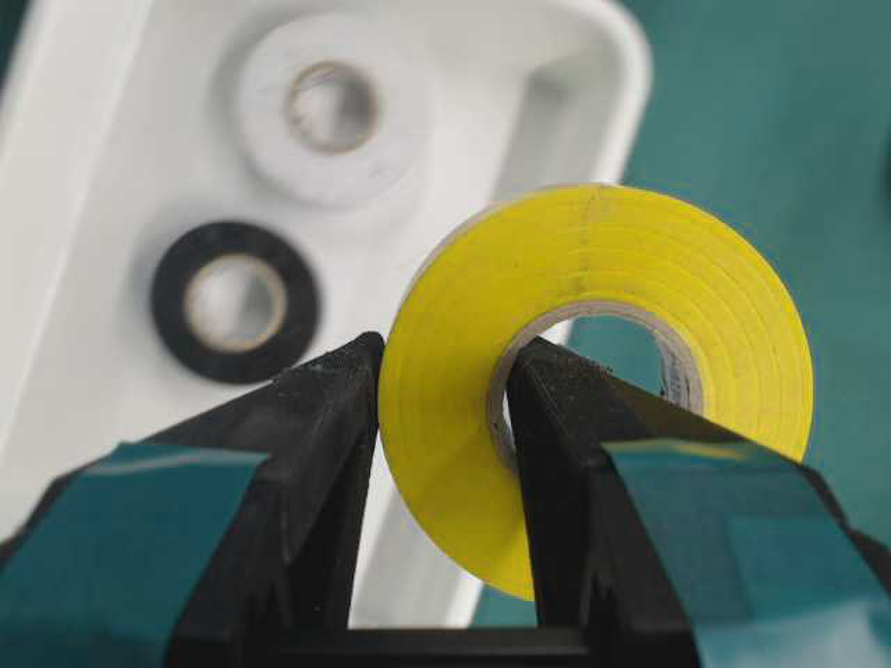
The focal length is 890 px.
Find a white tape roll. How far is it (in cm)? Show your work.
Pixel: (329, 109)
Edge pixels: (237, 109), (428, 109)
Span in pixels = 428 − 237 = 191 px
Real span ≈ 7.5 cm
Distance = focal length × real span / span in pixels = 890 × 7.5 / 191 = 34.9 cm
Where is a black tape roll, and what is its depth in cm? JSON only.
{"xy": [234, 301], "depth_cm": 35.2}
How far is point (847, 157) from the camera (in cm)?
37.7
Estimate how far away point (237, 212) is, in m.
0.369
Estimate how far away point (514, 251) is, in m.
0.145
